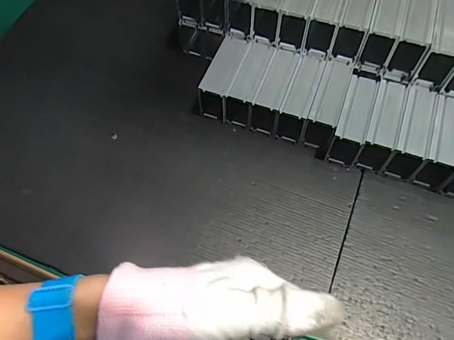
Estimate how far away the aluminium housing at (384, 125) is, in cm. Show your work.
Edges: (396, 82), (370, 170)
Physical span ≈ 9.9 cm
Span in pixels = √((396 − 370)² + (170 − 82)²) = 92 px
Focal length ≈ 390 px
Depth = focal length × physical span / span in pixels = 390 × 9.9 / 92 = 42.0 cm
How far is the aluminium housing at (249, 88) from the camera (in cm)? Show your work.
Edges: (259, 43), (233, 123)
Physical span ≈ 9.7 cm
Span in pixels = √((259 − 233)² + (123 − 43)²) = 84 px
Depth = focal length × physical span / span in pixels = 390 × 9.7 / 84 = 45.0 cm
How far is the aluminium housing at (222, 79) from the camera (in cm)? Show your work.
Edges: (240, 39), (200, 113)
Physical span ≈ 9.8 cm
Span in pixels = √((240 − 200)² + (113 − 39)²) = 84 px
Depth = focal length × physical span / span in pixels = 390 × 9.8 / 84 = 45.5 cm
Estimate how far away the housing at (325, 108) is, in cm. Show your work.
Edges: (339, 60), (313, 146)
Physical span ≈ 10.1 cm
Span in pixels = √((339 − 313)² + (146 − 60)²) = 90 px
Depth = focal length × physical span / span in pixels = 390 × 10.1 / 90 = 43.8 cm
